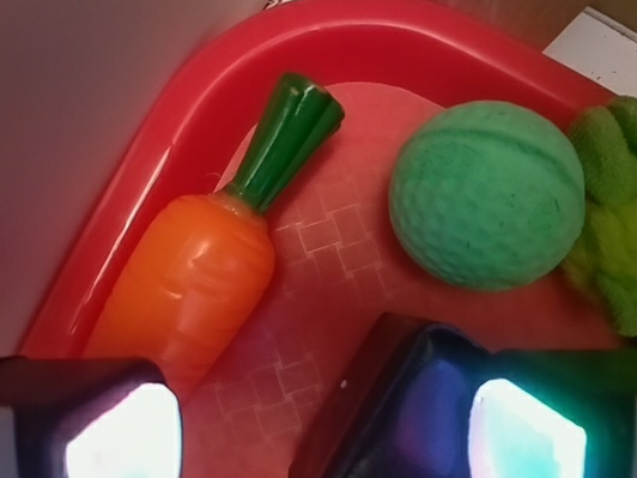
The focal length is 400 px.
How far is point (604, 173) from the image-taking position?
0.270ft

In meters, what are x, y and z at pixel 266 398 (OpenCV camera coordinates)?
(-0.013, 0.041, 0.101)

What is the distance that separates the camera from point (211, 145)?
0.332 ft

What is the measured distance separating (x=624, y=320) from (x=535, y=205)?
0.041 m

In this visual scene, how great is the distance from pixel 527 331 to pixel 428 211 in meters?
0.054

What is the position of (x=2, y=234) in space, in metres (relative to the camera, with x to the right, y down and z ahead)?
(-0.063, -0.001, 0.073)

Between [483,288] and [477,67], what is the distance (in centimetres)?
5.5

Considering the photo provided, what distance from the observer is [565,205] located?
71 millimetres

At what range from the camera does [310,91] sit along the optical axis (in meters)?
0.086

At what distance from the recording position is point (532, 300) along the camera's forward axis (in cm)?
10.5

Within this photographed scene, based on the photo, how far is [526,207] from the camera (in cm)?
6.9

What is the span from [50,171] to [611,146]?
11.7cm

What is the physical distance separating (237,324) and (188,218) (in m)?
0.025

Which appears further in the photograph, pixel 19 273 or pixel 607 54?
pixel 607 54

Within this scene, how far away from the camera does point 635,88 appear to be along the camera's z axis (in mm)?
117

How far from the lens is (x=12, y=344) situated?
0.087 metres

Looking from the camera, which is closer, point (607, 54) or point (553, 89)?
point (553, 89)

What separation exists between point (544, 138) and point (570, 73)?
39mm

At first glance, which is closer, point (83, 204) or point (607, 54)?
point (83, 204)

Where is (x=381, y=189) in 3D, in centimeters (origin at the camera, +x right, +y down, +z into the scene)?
(1.7, -1.3, 10.8)

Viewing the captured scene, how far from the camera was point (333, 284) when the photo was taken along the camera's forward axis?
0.105 m
